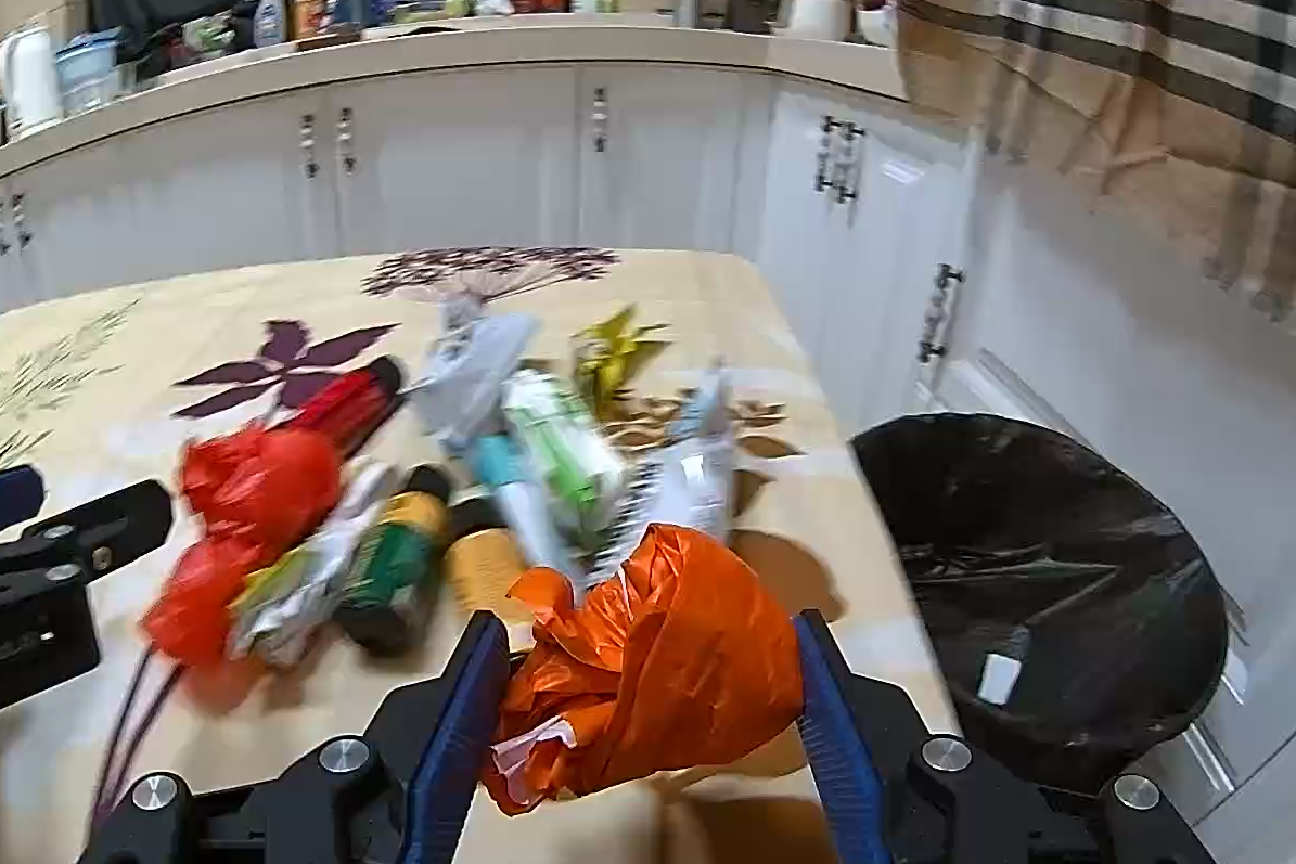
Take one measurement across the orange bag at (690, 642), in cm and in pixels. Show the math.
True size: about 4.6 cm
Edges: (510, 687), (789, 619)
Apparent size = sqrt((789 - 510)^2 + (687 - 619)^2) = 287 px
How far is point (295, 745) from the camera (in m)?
0.152
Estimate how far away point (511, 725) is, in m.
0.099
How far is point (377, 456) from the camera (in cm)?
25.9
